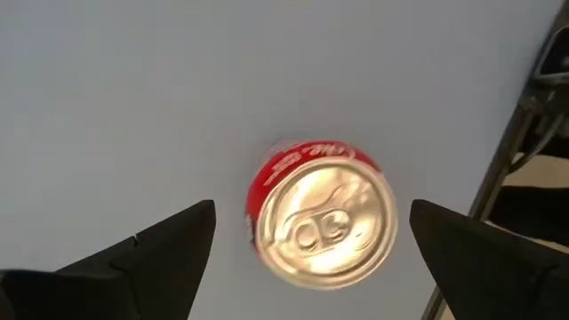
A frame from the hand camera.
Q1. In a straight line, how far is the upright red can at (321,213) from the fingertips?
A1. 0.5cm.

